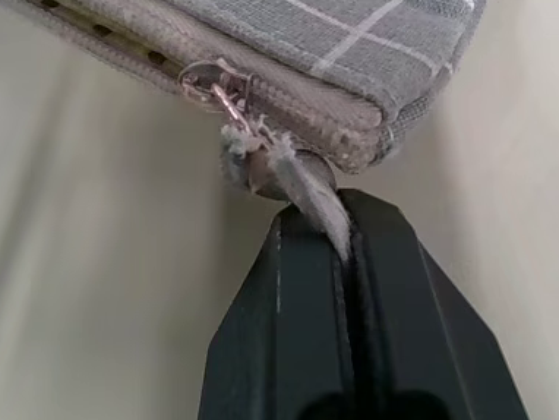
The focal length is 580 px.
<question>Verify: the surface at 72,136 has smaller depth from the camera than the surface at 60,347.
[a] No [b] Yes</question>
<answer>a</answer>
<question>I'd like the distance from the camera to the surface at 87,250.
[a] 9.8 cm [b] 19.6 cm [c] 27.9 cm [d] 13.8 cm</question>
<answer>d</answer>
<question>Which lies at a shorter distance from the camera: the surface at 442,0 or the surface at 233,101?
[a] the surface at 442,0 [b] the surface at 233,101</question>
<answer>b</answer>
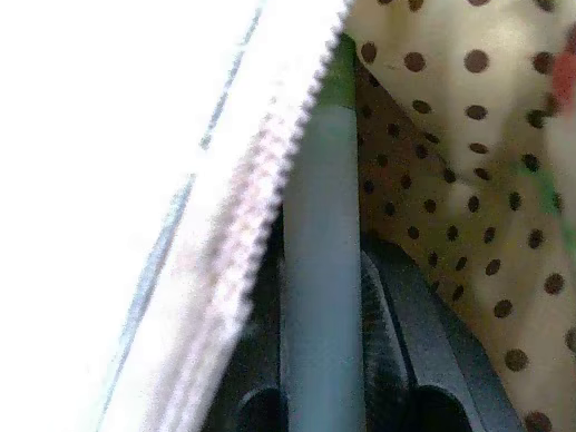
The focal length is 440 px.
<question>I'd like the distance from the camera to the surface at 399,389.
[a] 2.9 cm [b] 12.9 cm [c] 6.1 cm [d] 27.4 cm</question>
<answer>c</answer>
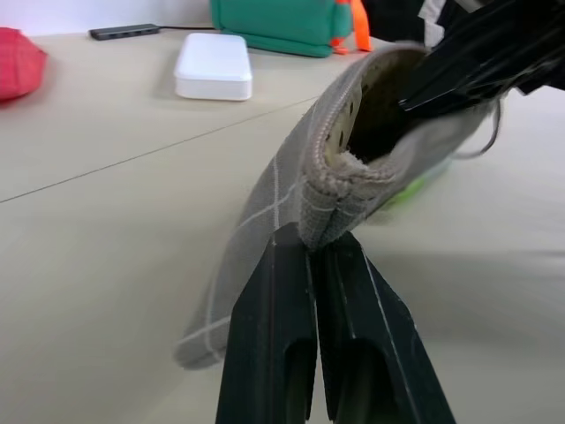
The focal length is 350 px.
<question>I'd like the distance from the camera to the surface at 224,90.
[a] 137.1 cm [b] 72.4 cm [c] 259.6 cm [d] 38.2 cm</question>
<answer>d</answer>
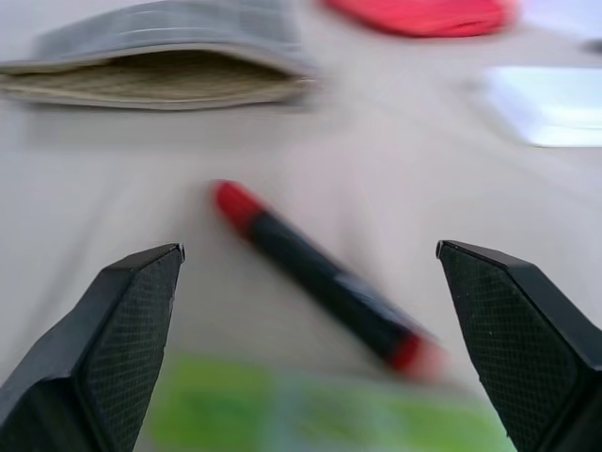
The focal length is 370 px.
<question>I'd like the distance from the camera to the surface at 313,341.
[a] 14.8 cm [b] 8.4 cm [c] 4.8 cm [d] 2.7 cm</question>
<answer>a</answer>
